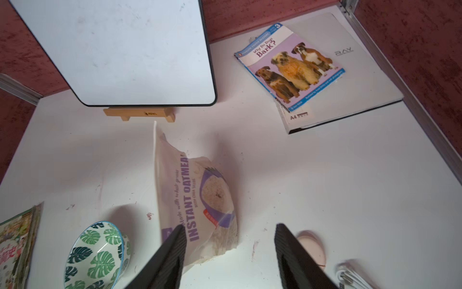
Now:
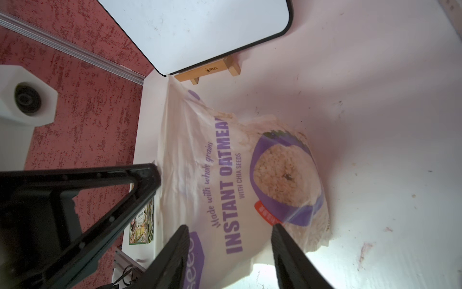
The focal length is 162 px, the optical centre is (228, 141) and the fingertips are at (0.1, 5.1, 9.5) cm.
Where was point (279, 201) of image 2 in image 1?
[215, 210]
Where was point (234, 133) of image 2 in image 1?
[191, 165]
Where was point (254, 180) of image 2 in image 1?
[202, 196]
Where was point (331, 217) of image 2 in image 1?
[238, 227]
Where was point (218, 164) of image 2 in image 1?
[182, 184]
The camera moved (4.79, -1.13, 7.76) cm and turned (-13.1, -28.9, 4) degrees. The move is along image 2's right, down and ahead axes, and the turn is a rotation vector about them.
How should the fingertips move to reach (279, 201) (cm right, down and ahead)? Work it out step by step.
Match in image 1: (215, 210)
Lens distortion: small, but non-square pixels can throw off triangulation
Depth by eye ~ 12.9 cm
Right of the camera ~ 4.1 cm
Down from the camera ~ 4.5 cm
Offset = (right, down, depth) - fingertips = (4.1, 4.5, 12.9) - (0.1, 5.1, 9.5) = (4.0, -0.6, 3.4) cm
Between the fingers? no
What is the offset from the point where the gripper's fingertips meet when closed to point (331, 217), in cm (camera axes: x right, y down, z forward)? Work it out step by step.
Match in image 1: (238, 227)
Lens distortion: small, but non-square pixels can throw off triangulation
Depth by eye ~ 20.7 cm
Right of the camera ~ 13.3 cm
Down from the camera ~ 9.0 cm
Offset = (right, down, depth) - fingertips = (13.3, 9.0, 20.7) - (0.1, 5.1, 9.5) = (13.2, 3.9, 11.2) cm
Between the fingers? no
